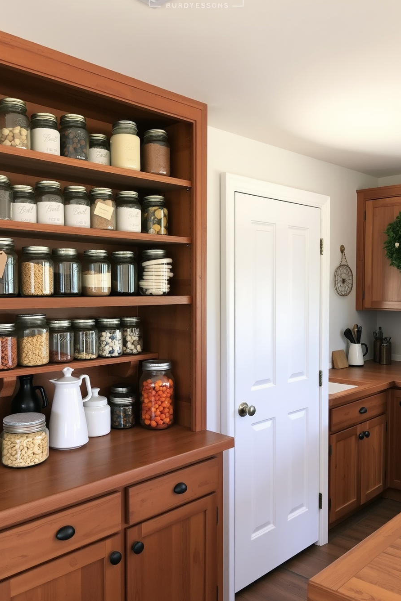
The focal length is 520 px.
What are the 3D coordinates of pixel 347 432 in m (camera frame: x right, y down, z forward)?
(0.93, 0.84, 3.26)

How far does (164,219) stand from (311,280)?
1.11 m

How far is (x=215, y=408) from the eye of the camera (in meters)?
2.58

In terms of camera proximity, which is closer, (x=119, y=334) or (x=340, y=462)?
(x=119, y=334)

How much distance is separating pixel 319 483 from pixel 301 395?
0.59 m

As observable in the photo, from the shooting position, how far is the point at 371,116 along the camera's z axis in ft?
8.31

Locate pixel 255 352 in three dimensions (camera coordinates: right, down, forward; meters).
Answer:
(0.29, 0.27, 2.70)

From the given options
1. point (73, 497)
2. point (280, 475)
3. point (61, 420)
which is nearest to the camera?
point (73, 497)

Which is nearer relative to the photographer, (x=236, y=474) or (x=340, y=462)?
(x=236, y=474)

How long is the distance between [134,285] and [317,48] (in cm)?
116

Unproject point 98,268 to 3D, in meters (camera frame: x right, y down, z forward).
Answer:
(-0.42, -0.13, 2.12)

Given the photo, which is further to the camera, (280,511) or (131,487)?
(280,511)

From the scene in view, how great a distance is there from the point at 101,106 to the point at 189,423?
1.43 meters

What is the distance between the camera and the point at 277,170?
3.02 metres

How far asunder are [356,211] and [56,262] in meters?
2.67

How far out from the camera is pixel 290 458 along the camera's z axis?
9.48ft

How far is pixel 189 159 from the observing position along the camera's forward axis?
2337 millimetres

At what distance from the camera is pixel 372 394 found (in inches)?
133

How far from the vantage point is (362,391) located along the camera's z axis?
10.7 ft

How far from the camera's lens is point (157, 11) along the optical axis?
156 cm

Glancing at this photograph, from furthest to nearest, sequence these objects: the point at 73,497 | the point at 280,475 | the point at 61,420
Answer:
the point at 280,475 → the point at 61,420 → the point at 73,497

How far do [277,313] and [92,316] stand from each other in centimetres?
102

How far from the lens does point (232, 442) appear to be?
2207mm
